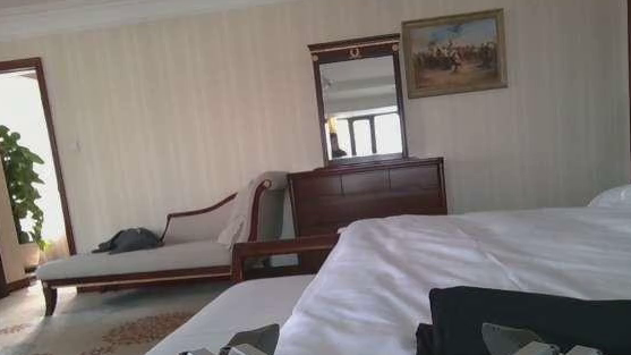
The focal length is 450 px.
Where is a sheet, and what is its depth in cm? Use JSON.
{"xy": [354, 320], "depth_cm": 64.9}
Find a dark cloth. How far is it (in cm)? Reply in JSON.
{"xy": [133, 238], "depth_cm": 360.3}
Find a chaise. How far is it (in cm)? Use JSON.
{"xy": [190, 233], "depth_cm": 383.8}
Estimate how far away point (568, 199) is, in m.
3.711
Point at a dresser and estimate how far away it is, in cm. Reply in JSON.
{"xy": [331, 196], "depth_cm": 336.0}
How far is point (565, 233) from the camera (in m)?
1.135
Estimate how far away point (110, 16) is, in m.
3.741
